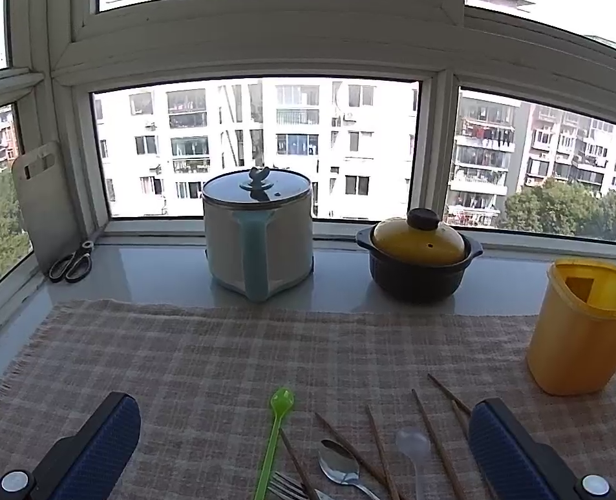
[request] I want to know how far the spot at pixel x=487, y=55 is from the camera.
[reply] Close to 556 mm.
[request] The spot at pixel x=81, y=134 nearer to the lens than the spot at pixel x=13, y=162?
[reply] no
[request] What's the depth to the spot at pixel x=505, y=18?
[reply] Roughly 567 mm from the viewpoint.
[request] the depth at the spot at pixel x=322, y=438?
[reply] About 369 mm.
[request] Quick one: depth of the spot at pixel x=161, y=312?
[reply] Depth: 553 mm.
